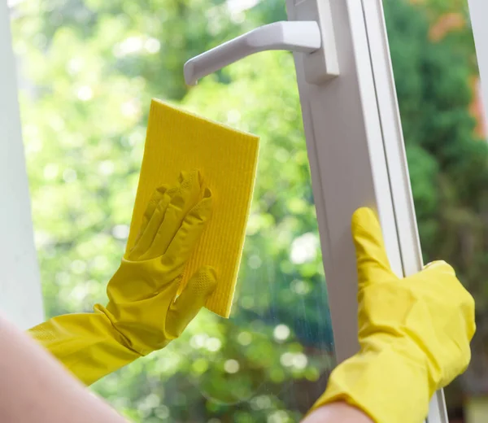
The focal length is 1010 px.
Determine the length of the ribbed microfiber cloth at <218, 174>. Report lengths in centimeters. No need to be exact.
Approx. 20 cm.
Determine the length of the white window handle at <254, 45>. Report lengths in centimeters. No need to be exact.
Approx. 12 cm.
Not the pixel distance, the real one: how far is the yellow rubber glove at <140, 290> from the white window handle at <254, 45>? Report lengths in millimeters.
Approx. 284 mm.
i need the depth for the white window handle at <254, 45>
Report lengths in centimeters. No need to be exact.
Approx. 89 cm.
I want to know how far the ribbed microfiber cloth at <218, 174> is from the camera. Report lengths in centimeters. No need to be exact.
Approx. 95 cm.
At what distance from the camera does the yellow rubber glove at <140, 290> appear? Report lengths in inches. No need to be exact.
Approx. 40 in.
